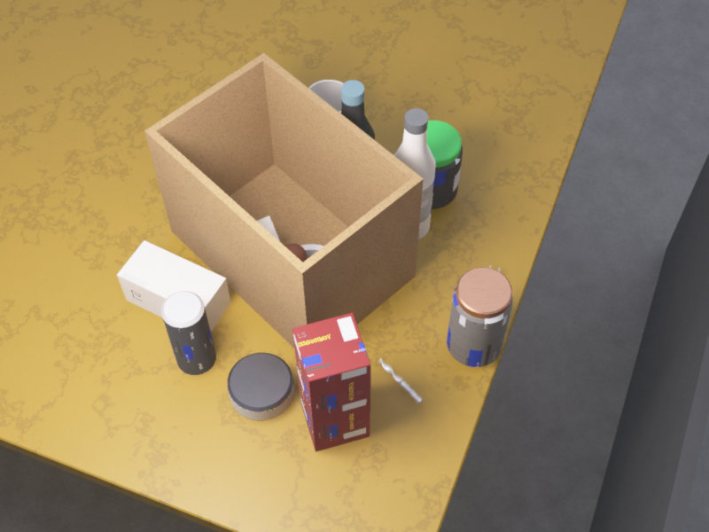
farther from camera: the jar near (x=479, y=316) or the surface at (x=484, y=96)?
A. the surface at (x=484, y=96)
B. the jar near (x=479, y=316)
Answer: A
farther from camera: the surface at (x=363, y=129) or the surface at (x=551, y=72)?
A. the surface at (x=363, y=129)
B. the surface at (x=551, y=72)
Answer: B
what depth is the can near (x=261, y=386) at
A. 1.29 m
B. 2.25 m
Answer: A
